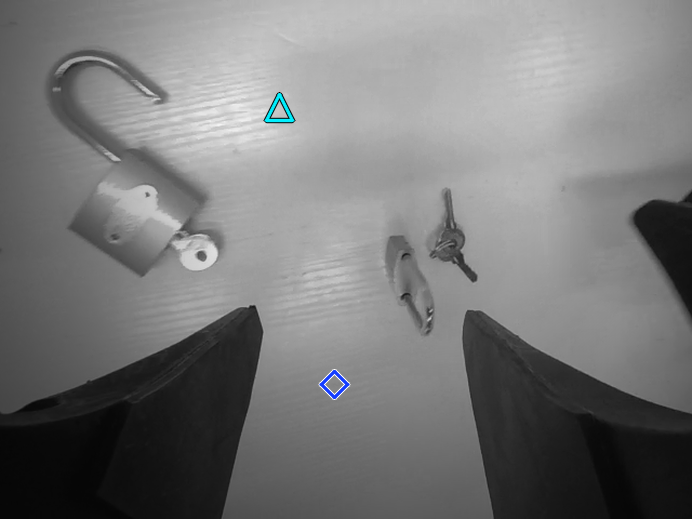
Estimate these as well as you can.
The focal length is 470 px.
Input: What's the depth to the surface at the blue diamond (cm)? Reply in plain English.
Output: 27.5 cm from the camera.
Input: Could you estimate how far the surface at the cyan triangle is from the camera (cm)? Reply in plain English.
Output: 22.6 cm from the camera.
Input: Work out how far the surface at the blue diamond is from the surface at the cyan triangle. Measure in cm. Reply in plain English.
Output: Best guess: 15.5 cm.
